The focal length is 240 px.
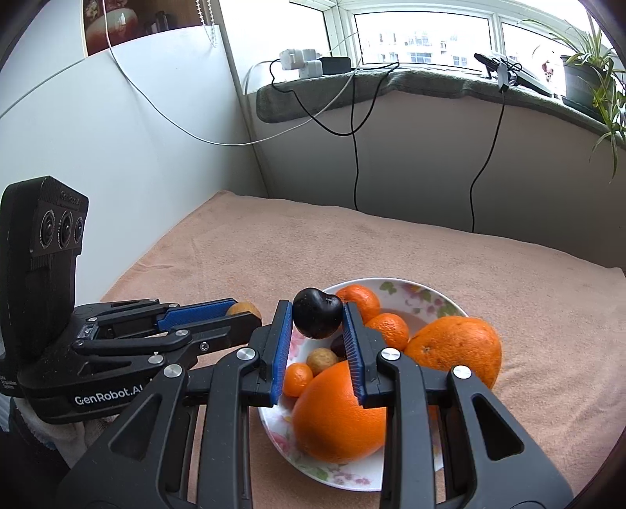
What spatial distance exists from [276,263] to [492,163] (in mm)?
375

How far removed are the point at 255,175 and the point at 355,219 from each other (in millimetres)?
356

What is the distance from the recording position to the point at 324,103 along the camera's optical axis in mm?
388

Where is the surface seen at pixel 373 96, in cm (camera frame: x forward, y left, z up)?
(33.8, -9.8, 25.1)

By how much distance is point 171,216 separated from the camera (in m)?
0.402

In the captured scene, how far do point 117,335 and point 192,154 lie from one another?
404mm

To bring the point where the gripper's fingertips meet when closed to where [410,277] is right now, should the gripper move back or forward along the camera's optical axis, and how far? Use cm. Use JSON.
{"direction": "forward", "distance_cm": 11.6}

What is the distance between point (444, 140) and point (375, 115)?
0.125 meters

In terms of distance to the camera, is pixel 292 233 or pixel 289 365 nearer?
pixel 289 365

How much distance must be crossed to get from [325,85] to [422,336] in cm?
42.2

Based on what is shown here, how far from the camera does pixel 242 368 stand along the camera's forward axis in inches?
2.78

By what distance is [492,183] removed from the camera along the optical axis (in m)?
0.318

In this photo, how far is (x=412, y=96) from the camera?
308 millimetres

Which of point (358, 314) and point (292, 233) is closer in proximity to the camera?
point (358, 314)

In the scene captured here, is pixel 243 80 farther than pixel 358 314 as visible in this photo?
Yes

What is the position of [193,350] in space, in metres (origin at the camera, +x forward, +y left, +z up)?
(0.100, 0.059, -0.050)

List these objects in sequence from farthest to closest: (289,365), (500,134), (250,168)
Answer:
(250,168) > (500,134) > (289,365)

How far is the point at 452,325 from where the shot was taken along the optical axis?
0.125 metres

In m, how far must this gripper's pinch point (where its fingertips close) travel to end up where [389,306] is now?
0.102

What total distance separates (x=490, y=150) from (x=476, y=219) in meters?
0.134

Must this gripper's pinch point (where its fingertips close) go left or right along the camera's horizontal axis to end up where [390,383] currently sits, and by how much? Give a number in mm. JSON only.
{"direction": "right", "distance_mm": 24}

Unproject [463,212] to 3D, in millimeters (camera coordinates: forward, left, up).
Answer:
(381, -273, 65)

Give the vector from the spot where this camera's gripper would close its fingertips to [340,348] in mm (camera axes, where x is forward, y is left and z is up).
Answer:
(52, -20, -45)

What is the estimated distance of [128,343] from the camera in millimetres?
79

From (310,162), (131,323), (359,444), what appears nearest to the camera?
(359,444)

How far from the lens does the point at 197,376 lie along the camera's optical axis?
68 mm

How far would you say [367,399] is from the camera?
0.064 meters
